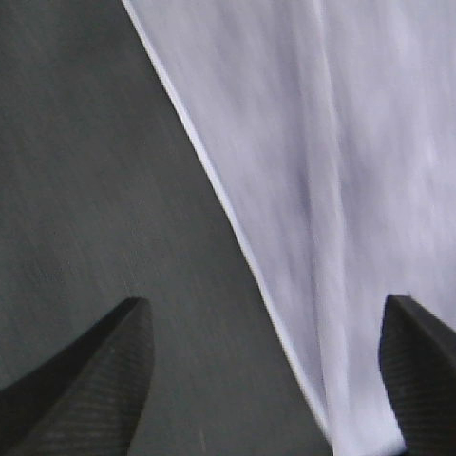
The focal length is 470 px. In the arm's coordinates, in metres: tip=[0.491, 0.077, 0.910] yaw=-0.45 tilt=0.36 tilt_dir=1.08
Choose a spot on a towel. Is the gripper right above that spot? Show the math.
Towel: pixel (400, 142)
Going straight down, the gripper lands at: (254, 256)
Offset right in the image ≈ 0.091 m
Offset up in the image ≈ 0.074 m
Image right, in the arm's axes = (cos(yaw), sin(yaw)) = (cos(-0.45), sin(-0.45)) = (0.900, -0.435)
Image up, in the arm's axes = (-sin(yaw), cos(yaw)) = (0.435, 0.900)
Move = offset right × image right + offset up × image up = 0.091 × (0.900, -0.435) + 0.074 × (0.435, 0.900) = (0.114, 0.027) m
Goal = tip + move = (0.491, 0.077) + (0.114, 0.027) = (0.605, 0.104) m
Length of the move = √(0.114² + 0.027²) = 0.117 m
Lined up (within 0.02 m)? 0.117 ≥ 0.02, so no
